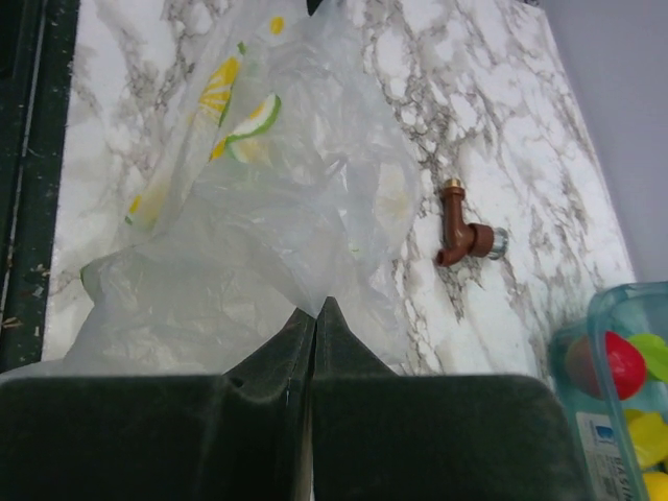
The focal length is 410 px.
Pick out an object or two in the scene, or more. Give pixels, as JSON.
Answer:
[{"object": "bag", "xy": [324, 198]}]

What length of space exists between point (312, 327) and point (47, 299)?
0.939 feet

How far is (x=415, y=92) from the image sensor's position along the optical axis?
53.2 cm

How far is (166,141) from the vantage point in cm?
37.9

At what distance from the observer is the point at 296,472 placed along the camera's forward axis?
2.82 inches

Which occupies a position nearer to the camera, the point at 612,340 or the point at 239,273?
the point at 239,273

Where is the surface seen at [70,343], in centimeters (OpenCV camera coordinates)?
(-19.8, 6.8, 30.1)

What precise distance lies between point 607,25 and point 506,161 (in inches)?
12.69

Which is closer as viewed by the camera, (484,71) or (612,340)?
(612,340)

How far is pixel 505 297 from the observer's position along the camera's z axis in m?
0.48

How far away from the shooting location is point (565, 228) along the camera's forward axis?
1.848 ft

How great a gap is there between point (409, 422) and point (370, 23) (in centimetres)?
60.0

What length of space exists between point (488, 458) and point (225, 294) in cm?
14.3

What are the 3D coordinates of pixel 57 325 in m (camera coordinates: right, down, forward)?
(-0.207, 0.054, 0.301)

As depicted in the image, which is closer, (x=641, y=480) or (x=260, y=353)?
(x=260, y=353)

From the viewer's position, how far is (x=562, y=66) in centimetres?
69.8

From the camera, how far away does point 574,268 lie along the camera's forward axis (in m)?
0.54

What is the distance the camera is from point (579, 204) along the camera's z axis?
0.59m
